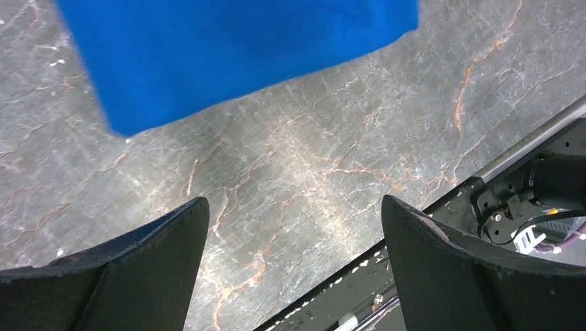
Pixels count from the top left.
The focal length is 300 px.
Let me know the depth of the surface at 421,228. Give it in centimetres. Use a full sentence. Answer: The surface at 421,228 lies at roughly 10.1 cm from the camera.
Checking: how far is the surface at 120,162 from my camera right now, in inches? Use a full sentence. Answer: The depth of the surface at 120,162 is 9.6 in.
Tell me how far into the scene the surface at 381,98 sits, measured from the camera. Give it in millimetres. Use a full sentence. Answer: The camera sees the surface at 381,98 at a depth of 303 mm.
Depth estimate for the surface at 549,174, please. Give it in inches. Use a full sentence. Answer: The surface at 549,174 is at a depth of 13.1 in.
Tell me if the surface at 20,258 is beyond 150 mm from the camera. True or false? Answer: true
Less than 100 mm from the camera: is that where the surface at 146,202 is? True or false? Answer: false
